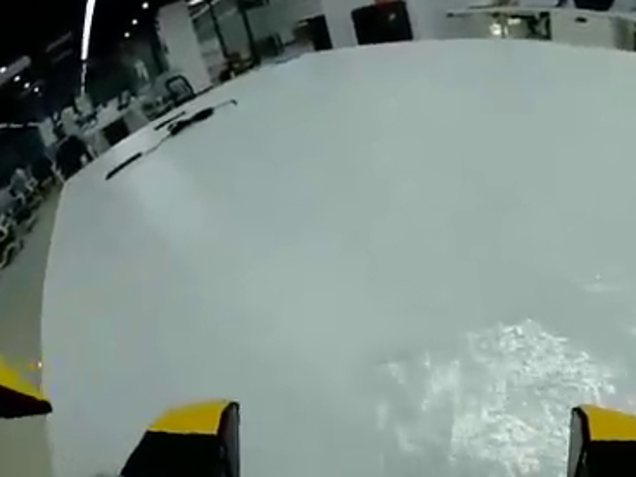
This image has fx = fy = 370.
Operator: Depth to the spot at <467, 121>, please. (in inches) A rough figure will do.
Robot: Approximately 17 in
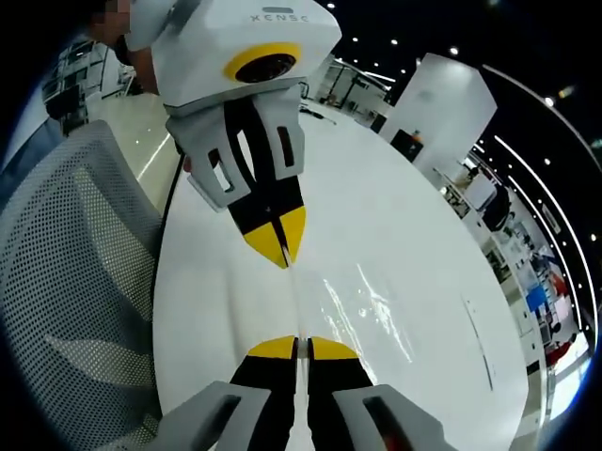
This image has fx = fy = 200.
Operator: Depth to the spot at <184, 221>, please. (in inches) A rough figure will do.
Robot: Approximately 9 in
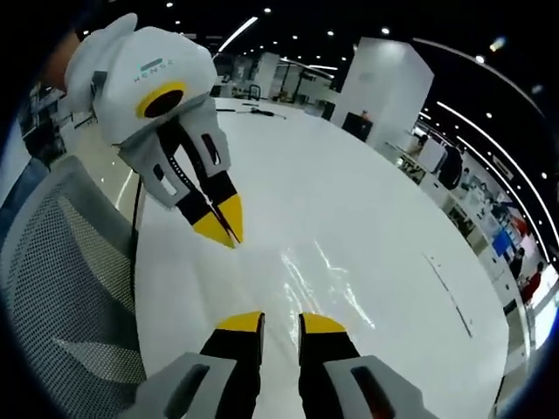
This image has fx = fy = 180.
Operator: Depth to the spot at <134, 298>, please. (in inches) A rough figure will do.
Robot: Approximately 6 in
